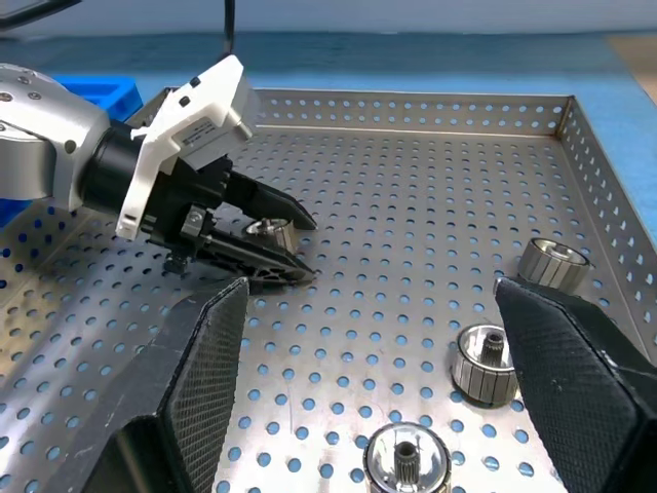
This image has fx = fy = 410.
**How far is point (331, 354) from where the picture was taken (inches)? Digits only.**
9.1

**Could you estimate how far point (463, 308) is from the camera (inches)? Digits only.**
9.8

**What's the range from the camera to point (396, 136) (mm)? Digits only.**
393

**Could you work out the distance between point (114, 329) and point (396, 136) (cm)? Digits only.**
29.5

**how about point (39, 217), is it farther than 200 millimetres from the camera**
yep

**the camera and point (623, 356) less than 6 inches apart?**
yep

